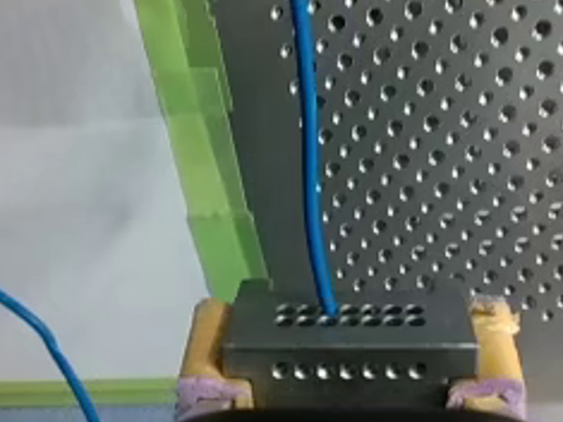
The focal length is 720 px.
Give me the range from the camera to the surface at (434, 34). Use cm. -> Approx. 36.2 centimeters.
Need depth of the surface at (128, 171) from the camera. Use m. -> Approx. 0.451 meters.
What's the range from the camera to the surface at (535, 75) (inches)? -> Approx. 14.1 inches.
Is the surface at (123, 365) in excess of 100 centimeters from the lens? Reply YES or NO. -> NO.
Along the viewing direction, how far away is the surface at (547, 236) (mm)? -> Approx. 396 millimeters.
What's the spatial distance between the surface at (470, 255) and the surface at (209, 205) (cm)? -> Approx. 16.0 centimeters.
